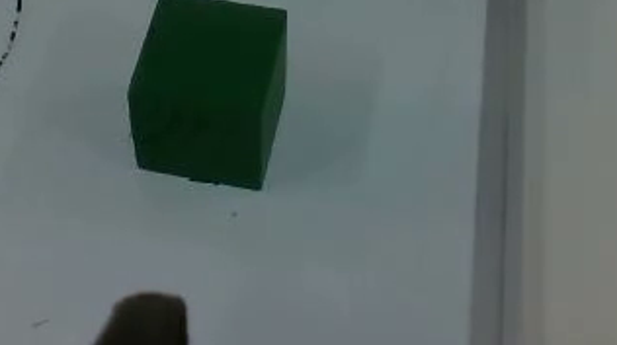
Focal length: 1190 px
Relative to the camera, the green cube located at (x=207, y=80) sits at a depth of 407 millimeters.
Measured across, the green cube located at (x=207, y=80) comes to 56 millimeters.
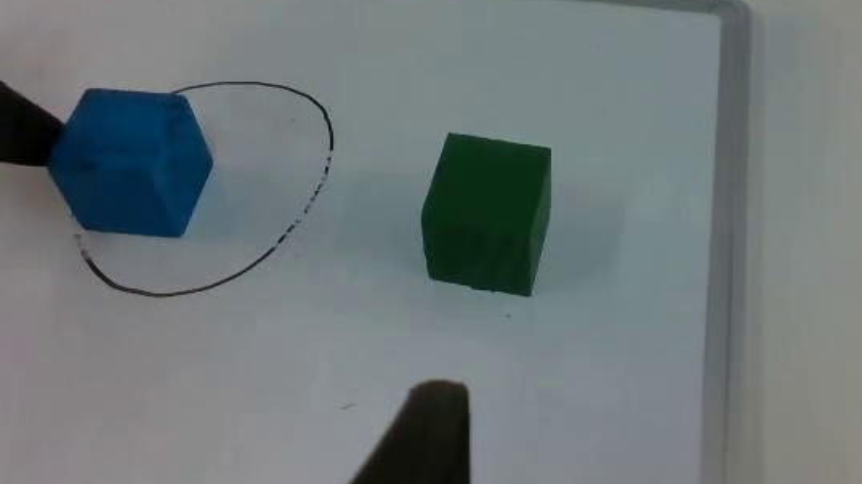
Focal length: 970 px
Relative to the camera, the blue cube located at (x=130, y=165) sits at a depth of 428 millimeters.
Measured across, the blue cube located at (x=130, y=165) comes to 75 millimeters.
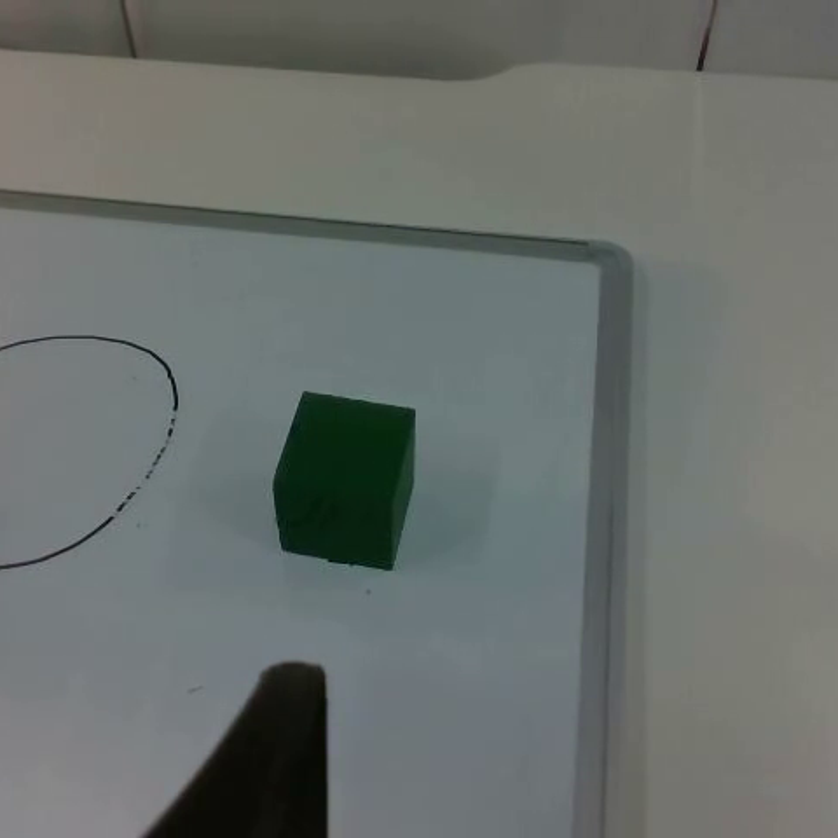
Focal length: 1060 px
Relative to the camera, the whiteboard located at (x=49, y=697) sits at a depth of 404 millimeters.
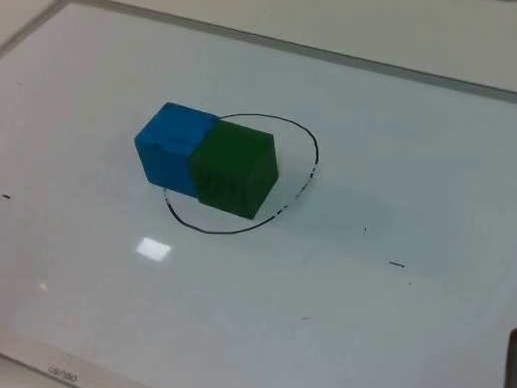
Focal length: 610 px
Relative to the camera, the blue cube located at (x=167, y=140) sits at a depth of 459 millimeters.
